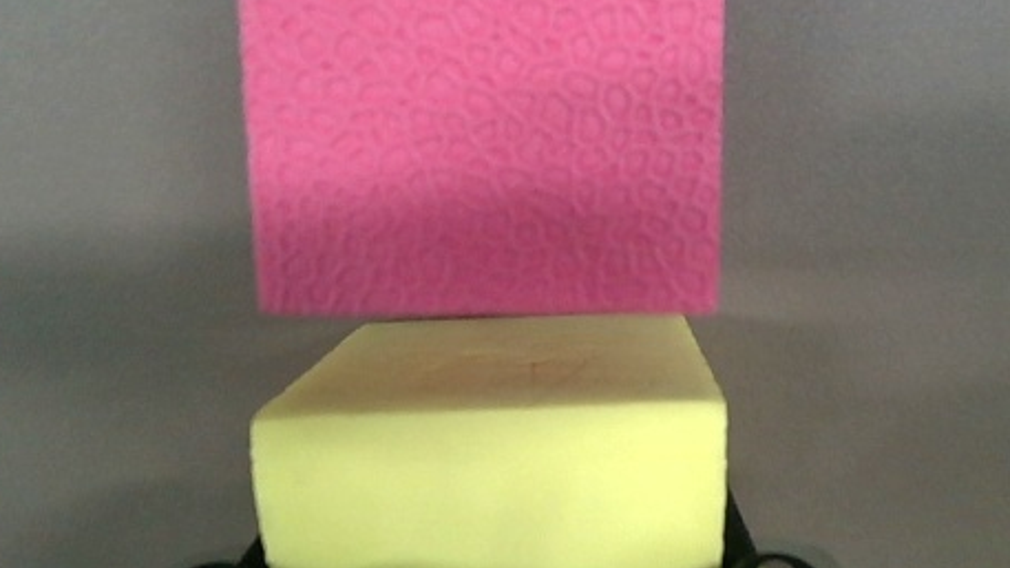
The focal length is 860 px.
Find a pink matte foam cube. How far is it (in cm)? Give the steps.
Pixel: (482, 25)
Edges: (244, 79), (721, 79)
Size in the image = 721 - 244 = 477 px
True size: about 6.3 cm
Distance from the camera = focal length * true size / size in the image = 860 * 6.3 / 477 = 11.4 cm
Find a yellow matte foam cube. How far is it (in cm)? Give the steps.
Pixel: (491, 491)
Edges: (257, 508), (723, 508)
Size in the image = 723 - 257 = 466 px
True size: about 6.0 cm
Distance from the camera = focal length * true size / size in the image = 860 * 6.0 / 466 = 11.1 cm
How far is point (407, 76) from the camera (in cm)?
11.3
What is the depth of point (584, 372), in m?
0.121
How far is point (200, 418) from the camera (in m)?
0.169
